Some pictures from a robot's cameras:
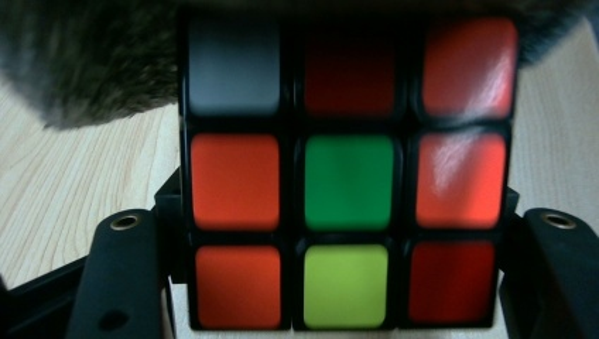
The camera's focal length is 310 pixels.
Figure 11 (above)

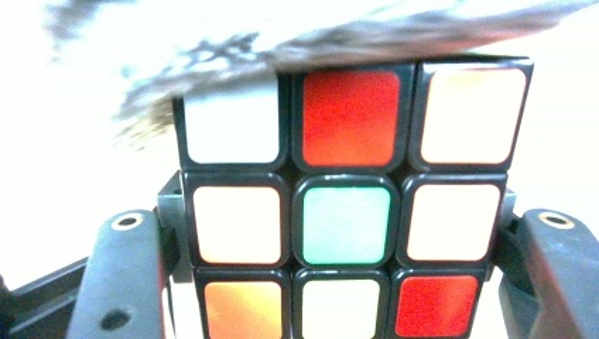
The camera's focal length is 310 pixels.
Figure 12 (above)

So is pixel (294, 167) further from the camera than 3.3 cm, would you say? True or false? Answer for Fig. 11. True.
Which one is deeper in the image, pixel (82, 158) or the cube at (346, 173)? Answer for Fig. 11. Farther: pixel (82, 158)
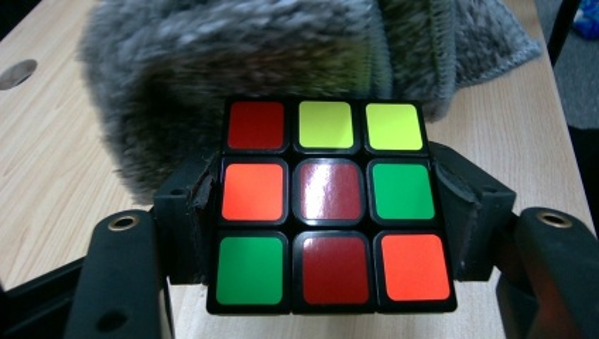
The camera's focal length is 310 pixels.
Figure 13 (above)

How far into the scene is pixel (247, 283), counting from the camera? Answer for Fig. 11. Around 6.8 cm.
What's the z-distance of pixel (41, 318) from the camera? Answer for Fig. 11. Roughly 6.2 cm.
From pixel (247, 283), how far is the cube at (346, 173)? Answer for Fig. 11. Best guess: 3.3 cm.
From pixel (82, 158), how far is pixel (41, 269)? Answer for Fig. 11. Approximately 7.0 cm.
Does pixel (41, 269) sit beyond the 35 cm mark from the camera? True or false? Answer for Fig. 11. False.
